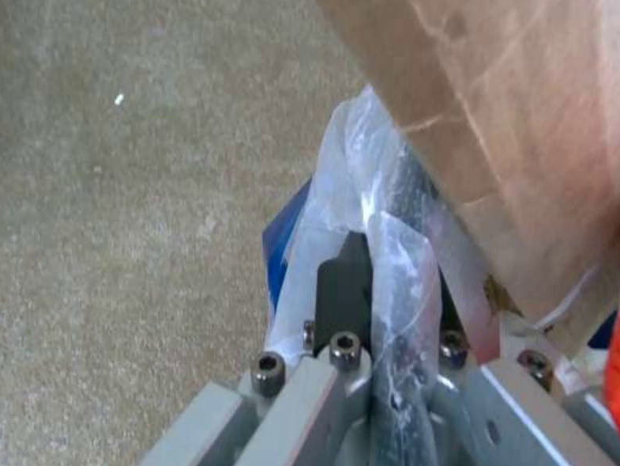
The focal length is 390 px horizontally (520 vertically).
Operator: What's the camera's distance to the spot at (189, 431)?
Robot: 0.076m
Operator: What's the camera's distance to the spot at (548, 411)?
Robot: 0.073m
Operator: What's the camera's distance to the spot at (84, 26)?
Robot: 0.499m
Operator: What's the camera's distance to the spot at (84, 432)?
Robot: 0.364m
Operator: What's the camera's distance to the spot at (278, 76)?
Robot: 0.556m
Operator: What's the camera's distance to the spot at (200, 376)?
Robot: 0.405m
